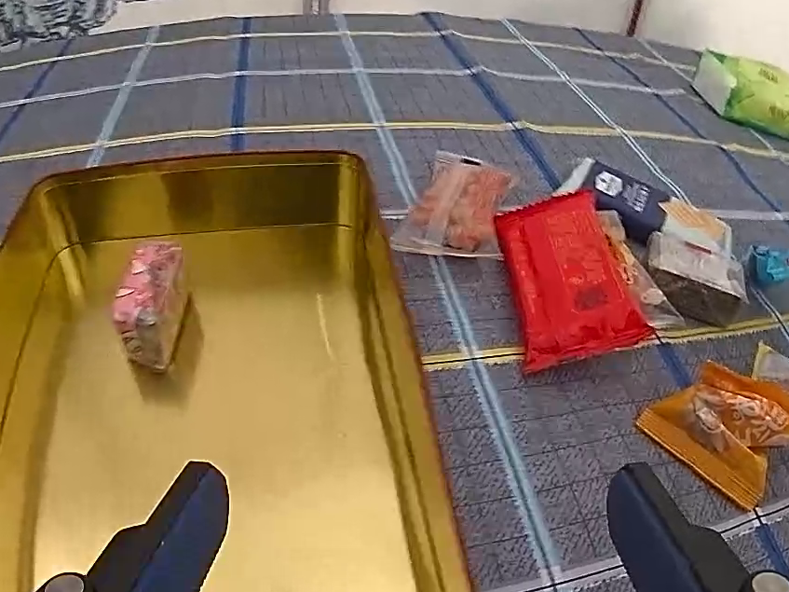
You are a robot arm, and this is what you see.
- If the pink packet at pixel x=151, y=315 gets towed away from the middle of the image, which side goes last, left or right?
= right
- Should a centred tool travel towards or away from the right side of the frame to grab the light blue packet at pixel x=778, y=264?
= towards
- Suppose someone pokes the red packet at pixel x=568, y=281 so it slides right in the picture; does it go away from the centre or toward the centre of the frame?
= away from the centre
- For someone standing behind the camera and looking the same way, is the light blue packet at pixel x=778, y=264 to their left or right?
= right
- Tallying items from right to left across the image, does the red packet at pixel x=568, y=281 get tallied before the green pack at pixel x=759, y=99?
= no
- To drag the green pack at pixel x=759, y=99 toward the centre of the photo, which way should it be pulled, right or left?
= left
